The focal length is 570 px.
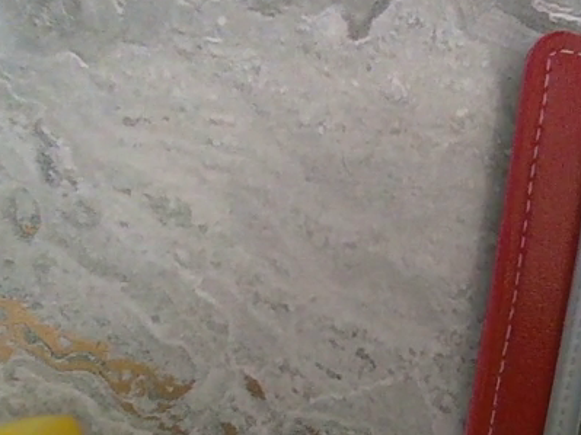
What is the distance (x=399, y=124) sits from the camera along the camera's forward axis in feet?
0.319

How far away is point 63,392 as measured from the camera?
9.9cm

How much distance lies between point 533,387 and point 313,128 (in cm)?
5.9

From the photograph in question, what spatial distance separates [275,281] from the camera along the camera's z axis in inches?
3.86

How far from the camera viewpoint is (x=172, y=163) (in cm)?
9.9

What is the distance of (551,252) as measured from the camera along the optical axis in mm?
94

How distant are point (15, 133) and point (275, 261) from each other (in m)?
0.048

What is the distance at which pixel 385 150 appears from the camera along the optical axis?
0.097 meters

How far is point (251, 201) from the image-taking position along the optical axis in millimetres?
98

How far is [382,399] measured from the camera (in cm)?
9.7

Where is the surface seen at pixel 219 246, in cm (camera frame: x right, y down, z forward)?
(-1.2, 0.5, 9.8)

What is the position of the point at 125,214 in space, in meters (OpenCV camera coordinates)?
(-0.027, 0.000, 0.099)

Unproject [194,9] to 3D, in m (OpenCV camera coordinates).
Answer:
(-0.016, -0.035, 0.099)

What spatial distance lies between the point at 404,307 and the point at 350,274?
1.1 centimetres

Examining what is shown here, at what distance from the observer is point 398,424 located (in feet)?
0.318

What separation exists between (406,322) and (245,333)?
0.028 metres

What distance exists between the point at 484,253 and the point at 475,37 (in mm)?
38

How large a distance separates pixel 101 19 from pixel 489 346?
0.280 ft
